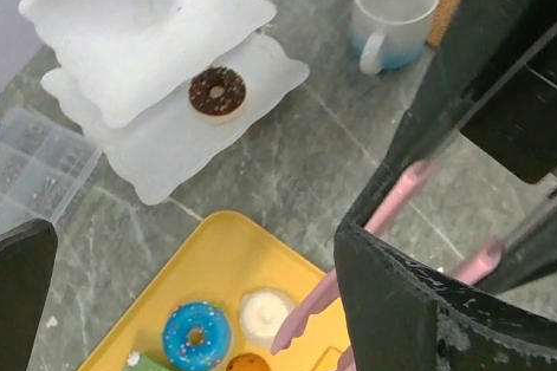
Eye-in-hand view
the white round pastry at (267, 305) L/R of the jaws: right
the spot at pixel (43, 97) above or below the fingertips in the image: above
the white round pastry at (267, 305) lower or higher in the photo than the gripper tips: lower
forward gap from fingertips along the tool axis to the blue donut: 4.4 inches
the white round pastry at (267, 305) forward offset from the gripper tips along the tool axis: 4.9 inches
